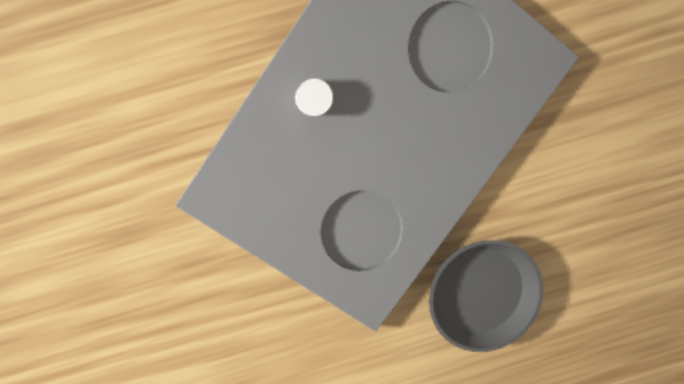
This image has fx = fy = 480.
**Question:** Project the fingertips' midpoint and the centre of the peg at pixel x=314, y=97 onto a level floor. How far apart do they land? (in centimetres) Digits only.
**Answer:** 8

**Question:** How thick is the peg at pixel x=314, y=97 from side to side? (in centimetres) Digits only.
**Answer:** 2

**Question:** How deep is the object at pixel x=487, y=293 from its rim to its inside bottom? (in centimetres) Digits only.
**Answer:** 1

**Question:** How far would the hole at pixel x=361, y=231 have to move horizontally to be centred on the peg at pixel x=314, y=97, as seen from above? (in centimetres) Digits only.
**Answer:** 8

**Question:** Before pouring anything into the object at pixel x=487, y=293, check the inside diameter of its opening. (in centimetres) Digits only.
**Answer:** 7

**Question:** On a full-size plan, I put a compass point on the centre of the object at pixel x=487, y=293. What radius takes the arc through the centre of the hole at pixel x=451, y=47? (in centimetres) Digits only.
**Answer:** 14

